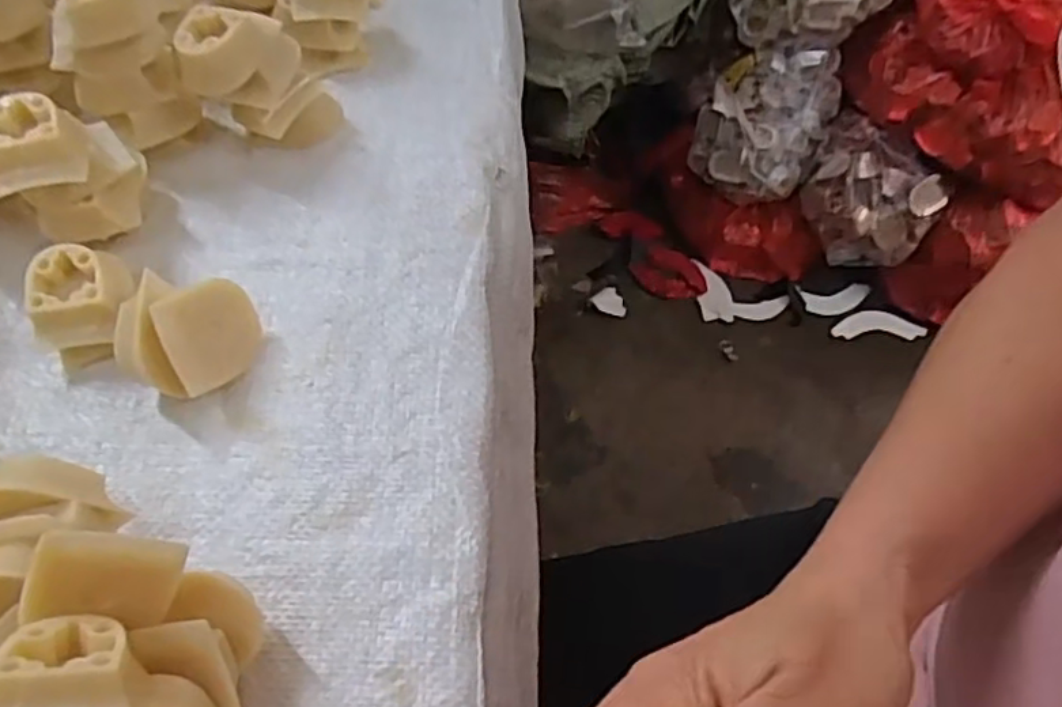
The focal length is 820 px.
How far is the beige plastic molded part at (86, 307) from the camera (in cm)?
34.0
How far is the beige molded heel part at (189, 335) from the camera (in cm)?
32.9
